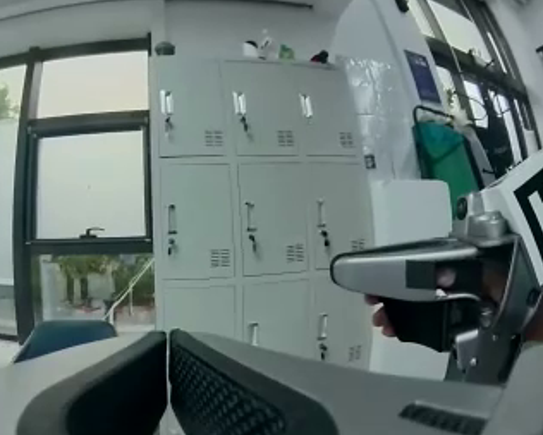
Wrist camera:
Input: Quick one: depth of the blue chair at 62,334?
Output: I'd estimate 668 mm.
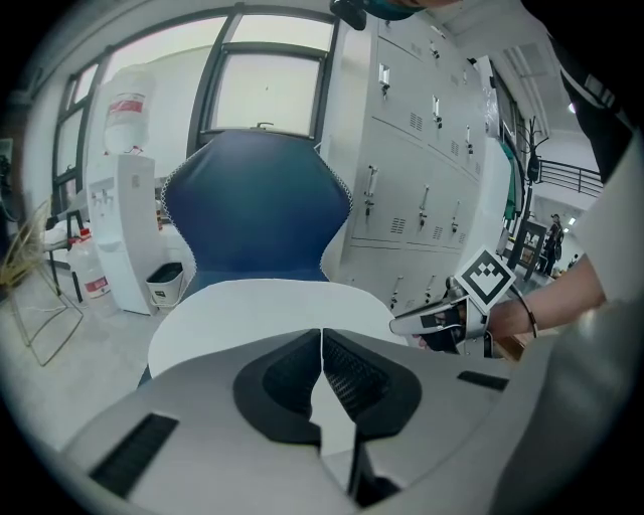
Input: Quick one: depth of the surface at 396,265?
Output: I'd estimate 694 mm.
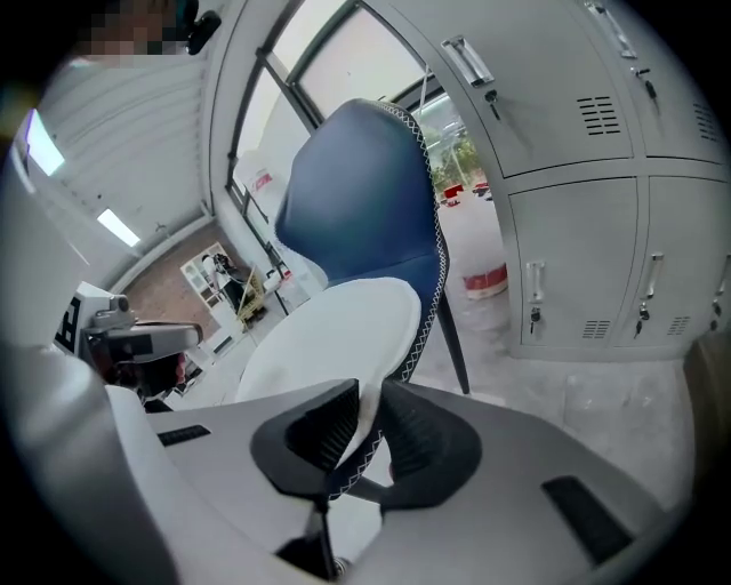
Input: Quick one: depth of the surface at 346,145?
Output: I'd estimate 279 mm.
